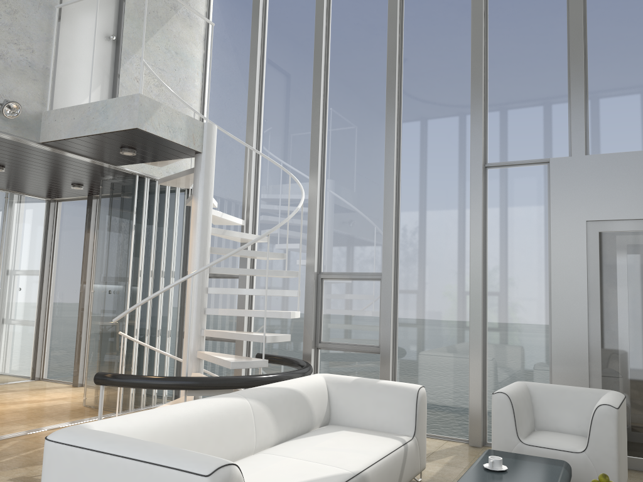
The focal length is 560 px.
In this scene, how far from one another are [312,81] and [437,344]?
3364 millimetres

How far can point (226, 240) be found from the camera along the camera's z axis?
6950mm

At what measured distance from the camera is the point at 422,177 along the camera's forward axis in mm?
5855

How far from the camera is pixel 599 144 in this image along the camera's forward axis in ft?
16.7

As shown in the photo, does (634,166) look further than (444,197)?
No

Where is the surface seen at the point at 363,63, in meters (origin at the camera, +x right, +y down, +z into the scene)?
(0.47, -2.02, 6.33)

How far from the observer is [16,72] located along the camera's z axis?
5.06m

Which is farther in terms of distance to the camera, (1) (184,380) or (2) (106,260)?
(2) (106,260)

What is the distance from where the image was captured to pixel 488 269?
17.8ft

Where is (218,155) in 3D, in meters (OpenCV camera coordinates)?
(-1.33, -1.10, 7.16)

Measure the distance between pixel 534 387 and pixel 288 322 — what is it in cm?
288

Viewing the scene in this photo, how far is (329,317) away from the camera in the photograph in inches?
243

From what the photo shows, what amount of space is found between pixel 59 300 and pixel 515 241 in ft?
21.3

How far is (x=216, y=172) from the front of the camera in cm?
714

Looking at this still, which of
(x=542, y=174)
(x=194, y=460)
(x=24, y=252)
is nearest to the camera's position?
(x=194, y=460)

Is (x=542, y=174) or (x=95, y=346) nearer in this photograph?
(x=542, y=174)

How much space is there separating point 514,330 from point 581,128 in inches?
77.2

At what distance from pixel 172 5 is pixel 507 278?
16.8 ft

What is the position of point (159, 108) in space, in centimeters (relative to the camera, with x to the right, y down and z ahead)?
(-143, -117, 491)

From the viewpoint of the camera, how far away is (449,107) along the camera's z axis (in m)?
5.80

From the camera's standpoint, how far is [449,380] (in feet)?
18.0

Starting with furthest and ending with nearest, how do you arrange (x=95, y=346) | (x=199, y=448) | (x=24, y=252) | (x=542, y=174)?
(x=24, y=252)
(x=95, y=346)
(x=542, y=174)
(x=199, y=448)

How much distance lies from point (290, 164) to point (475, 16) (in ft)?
8.41
